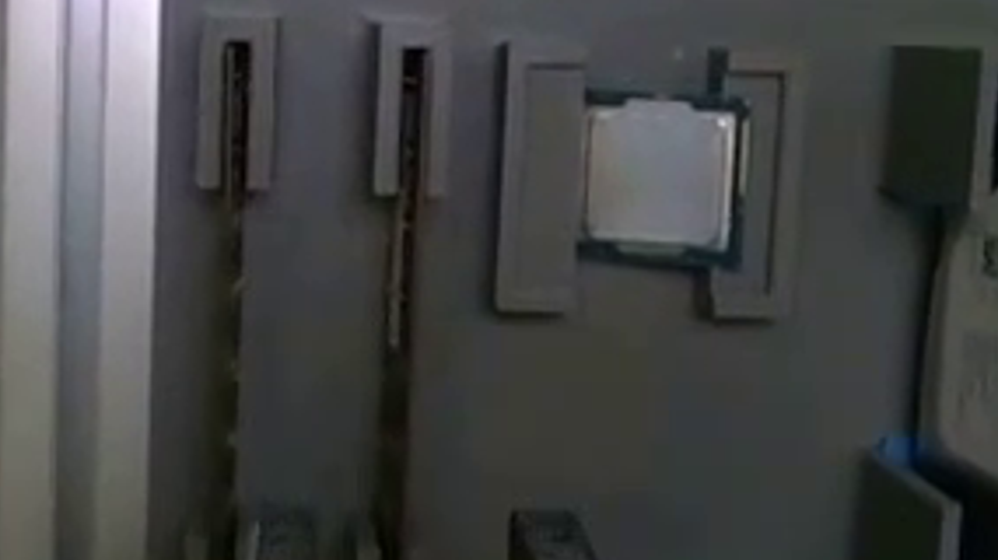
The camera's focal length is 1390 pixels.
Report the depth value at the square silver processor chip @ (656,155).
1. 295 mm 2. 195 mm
1
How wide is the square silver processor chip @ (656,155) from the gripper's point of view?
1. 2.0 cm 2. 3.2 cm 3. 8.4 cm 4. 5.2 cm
2
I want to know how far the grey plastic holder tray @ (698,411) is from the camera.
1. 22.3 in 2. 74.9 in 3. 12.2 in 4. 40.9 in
3
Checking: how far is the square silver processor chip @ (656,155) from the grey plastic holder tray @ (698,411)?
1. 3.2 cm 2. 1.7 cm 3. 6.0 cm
3
